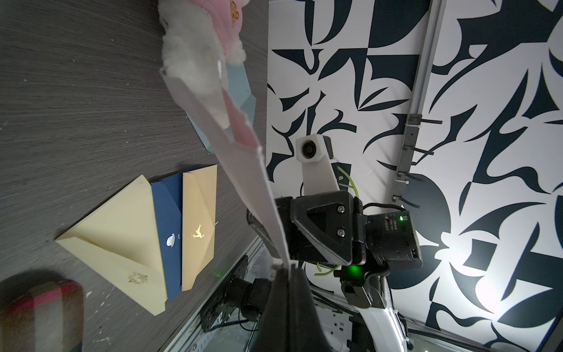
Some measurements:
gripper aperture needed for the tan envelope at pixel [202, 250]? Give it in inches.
2.3
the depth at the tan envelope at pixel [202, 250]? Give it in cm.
38.6
